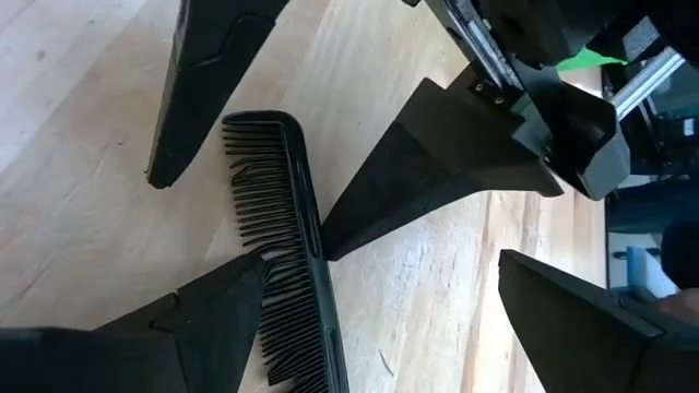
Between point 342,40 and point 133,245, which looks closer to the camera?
point 133,245

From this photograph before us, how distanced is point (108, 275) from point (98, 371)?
57mm

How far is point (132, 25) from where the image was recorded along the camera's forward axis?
101 millimetres

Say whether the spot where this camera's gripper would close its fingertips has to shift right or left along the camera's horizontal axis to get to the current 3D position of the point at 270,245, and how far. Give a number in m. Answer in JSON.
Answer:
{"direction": "left", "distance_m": 0.039}

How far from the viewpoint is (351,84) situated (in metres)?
0.162

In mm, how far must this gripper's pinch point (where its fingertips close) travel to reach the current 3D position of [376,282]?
51

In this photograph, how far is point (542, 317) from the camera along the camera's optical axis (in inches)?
3.37

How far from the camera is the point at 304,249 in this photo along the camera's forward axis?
0.427ft

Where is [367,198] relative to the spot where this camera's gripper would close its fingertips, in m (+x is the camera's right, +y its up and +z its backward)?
(-0.005, 0.020, -0.015)

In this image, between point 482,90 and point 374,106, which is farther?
point 374,106

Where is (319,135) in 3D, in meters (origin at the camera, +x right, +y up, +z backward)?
(-0.014, 0.026, -0.145)

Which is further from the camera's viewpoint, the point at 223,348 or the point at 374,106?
the point at 374,106

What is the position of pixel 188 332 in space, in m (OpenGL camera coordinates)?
(-0.029, -0.023, -0.062)

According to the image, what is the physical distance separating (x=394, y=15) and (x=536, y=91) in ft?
0.377

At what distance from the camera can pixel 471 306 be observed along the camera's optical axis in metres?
0.210

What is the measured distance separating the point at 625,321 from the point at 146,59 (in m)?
0.132

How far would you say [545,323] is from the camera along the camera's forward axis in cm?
8.4

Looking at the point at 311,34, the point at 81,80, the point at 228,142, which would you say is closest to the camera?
the point at 81,80

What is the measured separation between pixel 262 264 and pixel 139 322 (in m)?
0.038

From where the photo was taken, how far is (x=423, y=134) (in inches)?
4.53

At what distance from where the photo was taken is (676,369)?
54 millimetres

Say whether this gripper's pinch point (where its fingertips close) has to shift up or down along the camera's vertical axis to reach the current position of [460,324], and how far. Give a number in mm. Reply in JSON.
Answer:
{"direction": "down", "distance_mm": 52}

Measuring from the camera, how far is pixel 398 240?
0.172 meters

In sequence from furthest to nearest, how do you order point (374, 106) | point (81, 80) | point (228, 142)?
point (374, 106) → point (228, 142) → point (81, 80)

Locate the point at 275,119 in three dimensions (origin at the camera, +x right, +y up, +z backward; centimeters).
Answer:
(-2.8, 2.9, -12.7)

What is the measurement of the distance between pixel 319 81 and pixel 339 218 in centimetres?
6.0
